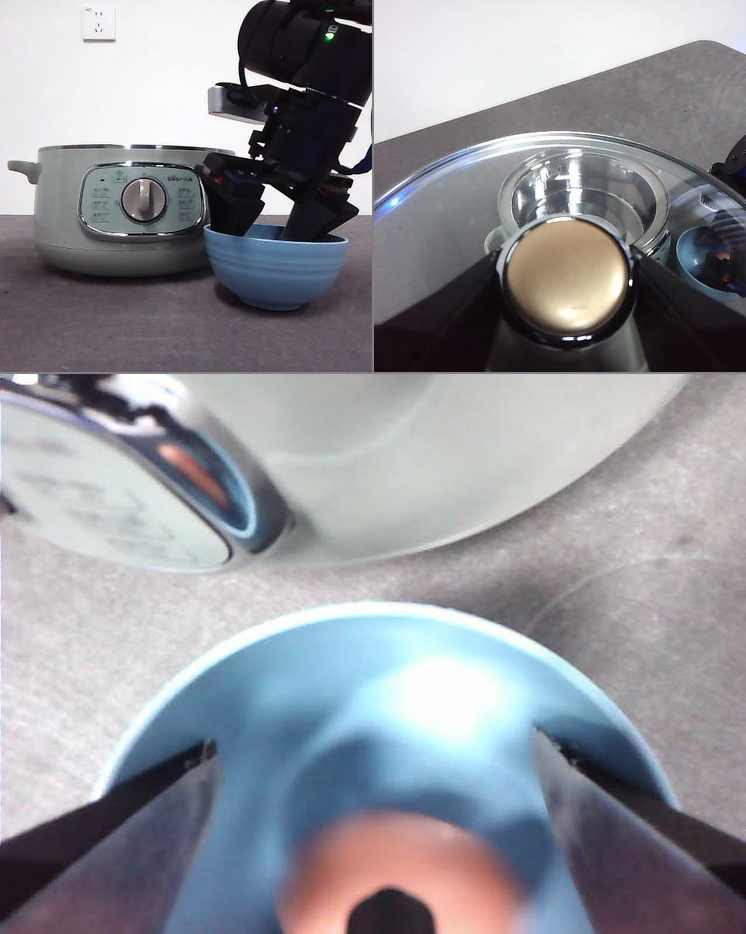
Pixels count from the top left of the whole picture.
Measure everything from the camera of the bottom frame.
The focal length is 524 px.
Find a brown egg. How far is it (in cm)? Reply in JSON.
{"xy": [397, 877], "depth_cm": 12.0}
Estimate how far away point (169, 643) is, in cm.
17.0
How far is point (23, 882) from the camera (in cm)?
6.2
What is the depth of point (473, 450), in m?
0.098
